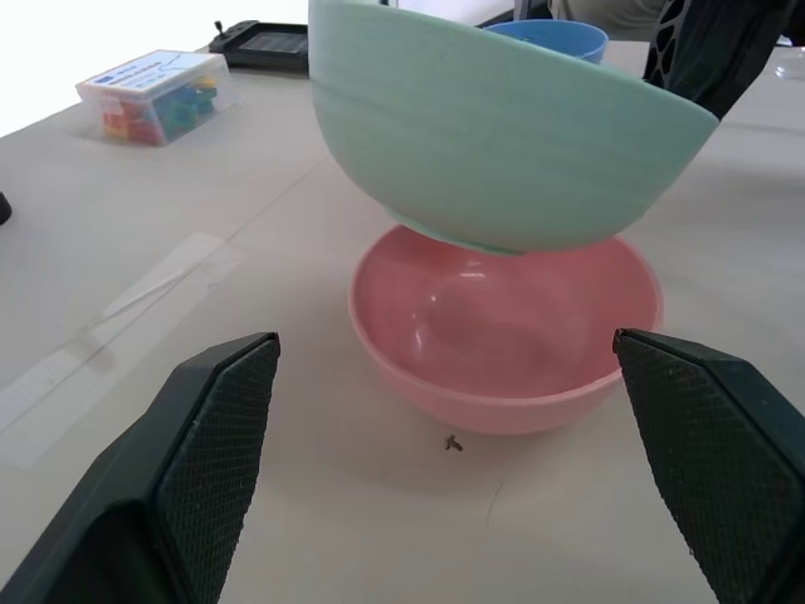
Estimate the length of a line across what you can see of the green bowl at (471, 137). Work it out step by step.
Real span ≈ 12.1 cm
Edge pixels: (313, 92), (663, 192)
Apparent span = sqrt((663 - 313)^2 + (192 - 92)^2) = 364 px
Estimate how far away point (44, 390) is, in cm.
28.6
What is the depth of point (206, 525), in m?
0.07
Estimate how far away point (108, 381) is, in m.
0.29
